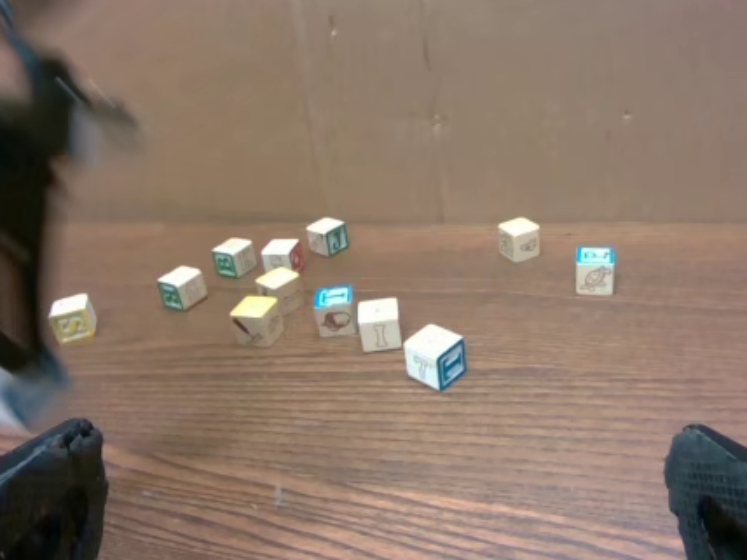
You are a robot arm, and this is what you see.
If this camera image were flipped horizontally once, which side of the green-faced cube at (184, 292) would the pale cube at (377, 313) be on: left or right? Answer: left
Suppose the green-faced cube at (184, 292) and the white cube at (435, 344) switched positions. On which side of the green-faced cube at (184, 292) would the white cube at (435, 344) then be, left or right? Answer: left
